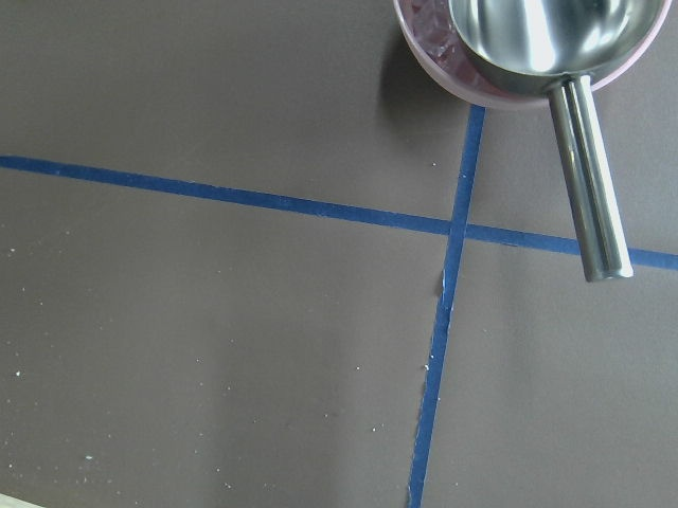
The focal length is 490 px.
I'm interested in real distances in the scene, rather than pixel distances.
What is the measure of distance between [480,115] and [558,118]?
104 mm

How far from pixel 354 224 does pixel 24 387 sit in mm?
268

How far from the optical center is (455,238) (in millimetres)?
330

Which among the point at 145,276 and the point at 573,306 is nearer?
the point at 573,306

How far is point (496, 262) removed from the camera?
32.8cm

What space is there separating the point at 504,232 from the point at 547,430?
0.134 m

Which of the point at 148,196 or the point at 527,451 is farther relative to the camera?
the point at 148,196

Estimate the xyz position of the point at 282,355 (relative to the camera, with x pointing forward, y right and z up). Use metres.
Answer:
(0.340, -0.040, -0.071)

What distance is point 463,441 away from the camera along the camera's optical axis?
0.329m

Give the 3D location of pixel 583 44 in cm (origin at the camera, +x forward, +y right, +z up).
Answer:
(24.2, 12.0, 10.3)

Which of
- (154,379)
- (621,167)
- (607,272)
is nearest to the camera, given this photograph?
(607,272)

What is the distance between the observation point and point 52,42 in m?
0.356

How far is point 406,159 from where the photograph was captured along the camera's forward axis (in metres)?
0.333

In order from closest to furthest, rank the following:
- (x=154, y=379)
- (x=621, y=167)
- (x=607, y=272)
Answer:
1. (x=607, y=272)
2. (x=621, y=167)
3. (x=154, y=379)

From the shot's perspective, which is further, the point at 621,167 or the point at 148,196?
the point at 148,196

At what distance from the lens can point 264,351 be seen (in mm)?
341

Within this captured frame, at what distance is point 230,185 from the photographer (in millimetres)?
344

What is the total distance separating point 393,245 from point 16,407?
299mm

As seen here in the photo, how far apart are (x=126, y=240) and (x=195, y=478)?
0.176 meters

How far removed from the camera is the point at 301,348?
339 millimetres

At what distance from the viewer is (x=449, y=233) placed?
330 millimetres

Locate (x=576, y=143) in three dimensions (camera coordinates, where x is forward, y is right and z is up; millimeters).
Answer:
(224, 108, 50)

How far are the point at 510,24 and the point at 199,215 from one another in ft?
0.746
